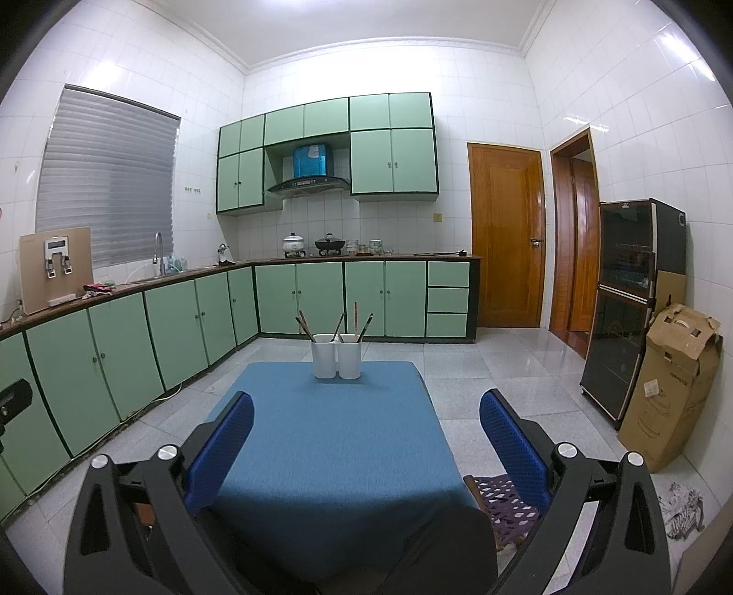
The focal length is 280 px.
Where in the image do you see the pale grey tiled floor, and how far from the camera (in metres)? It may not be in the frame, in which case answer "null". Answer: (x=480, y=366), 2.01 m
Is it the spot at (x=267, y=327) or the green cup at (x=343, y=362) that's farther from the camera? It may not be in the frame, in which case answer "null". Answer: null
